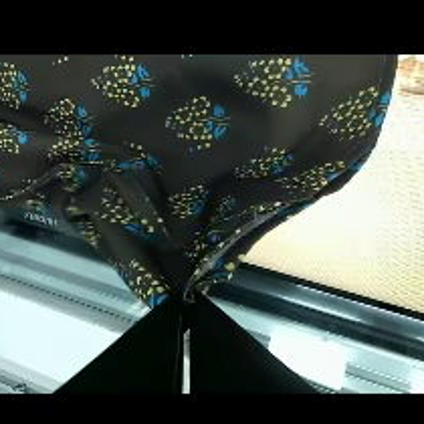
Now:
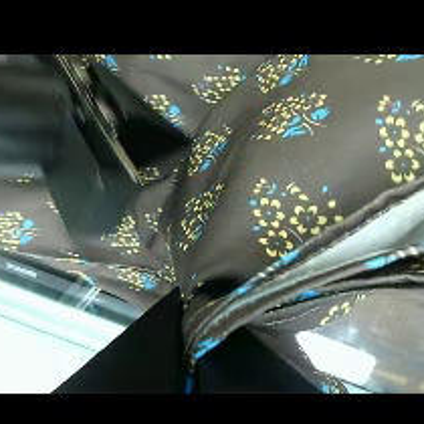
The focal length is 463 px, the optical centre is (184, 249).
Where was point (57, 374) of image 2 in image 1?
[79, 351]
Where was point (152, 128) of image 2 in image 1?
out of view
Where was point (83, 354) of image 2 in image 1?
[107, 320]
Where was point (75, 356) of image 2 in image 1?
[98, 323]
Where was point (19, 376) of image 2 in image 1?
[38, 358]
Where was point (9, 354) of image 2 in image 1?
[25, 329]
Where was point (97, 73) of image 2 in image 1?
out of view
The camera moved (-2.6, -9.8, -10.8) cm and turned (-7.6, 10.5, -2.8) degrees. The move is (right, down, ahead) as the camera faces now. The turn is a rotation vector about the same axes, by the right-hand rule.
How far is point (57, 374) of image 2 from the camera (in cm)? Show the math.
In image 1: (79, 351)
Lens distortion: small
Without the rotation = (79, 351) rotated by (7.6, -10.5, 2.8) degrees = (-16, 285)
Shift in y = 285 - 374 = -89 px
Pixels from centre = 285 - 249 = 36 px
Depth = (focal length · move down - pixels from centre · move ahead) / shift = (463 · (-9.8) - 36 · (-10.8)) / (-89) = (-4537.4 - (-388.8)) / (-89) = -4148.6 / (-89) = 46.6 cm
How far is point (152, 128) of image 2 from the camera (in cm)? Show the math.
In image 1: out of view, so can't triangulate
Depth ≈ 33.7 cm
